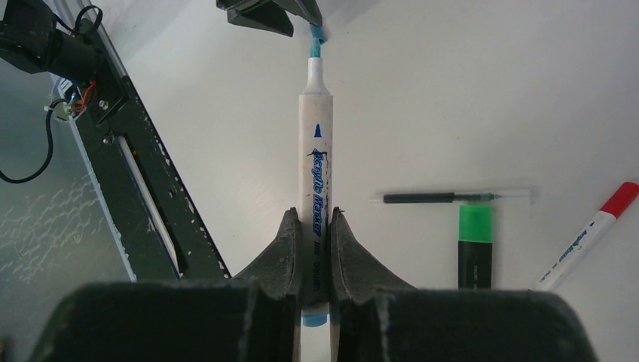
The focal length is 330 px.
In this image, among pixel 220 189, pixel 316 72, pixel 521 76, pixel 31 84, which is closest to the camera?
pixel 316 72

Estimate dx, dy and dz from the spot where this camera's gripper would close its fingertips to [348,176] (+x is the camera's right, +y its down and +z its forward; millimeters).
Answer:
(30, -22, 197)

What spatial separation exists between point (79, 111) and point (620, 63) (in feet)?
2.25

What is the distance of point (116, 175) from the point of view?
1.518ft

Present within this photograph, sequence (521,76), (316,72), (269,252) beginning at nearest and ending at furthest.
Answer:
(269,252), (316,72), (521,76)

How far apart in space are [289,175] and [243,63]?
168 mm

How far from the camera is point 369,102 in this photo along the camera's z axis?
35.2 cm

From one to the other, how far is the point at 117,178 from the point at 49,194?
0.15m

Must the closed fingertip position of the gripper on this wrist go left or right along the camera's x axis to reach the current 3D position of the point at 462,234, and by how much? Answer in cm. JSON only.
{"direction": "right", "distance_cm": 12.6}

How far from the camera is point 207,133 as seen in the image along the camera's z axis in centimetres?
42.3

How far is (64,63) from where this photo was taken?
0.46m

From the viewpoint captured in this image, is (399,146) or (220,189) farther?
(220,189)

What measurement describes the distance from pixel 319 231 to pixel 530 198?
0.24 metres

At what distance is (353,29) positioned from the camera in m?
0.37

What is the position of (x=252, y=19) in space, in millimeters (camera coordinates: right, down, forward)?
(-72, -166, 333)

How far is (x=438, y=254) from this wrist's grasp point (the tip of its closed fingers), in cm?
19.5

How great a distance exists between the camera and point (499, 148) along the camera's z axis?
0.30 meters

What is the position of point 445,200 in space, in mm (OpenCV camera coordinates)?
(116, 19, 305)

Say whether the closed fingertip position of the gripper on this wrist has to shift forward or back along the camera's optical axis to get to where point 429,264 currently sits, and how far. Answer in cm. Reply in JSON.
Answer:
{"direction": "forward", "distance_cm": 15.4}

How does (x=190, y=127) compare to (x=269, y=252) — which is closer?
(x=269, y=252)

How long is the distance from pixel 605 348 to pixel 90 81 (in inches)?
27.49

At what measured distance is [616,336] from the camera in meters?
0.25

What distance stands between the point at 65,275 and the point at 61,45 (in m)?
0.33

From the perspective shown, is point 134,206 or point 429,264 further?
point 134,206

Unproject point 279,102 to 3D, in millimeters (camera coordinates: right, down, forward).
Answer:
(-52, -94, 392)

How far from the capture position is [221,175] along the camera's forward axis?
404 mm

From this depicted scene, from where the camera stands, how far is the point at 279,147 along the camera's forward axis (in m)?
0.38
